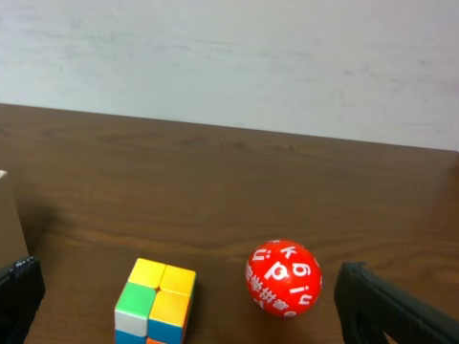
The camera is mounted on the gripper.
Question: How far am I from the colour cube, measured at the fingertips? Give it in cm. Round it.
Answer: 13 cm

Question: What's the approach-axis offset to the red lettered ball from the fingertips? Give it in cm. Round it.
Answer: 11 cm

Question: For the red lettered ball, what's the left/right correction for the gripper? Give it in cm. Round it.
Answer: Right by 8 cm

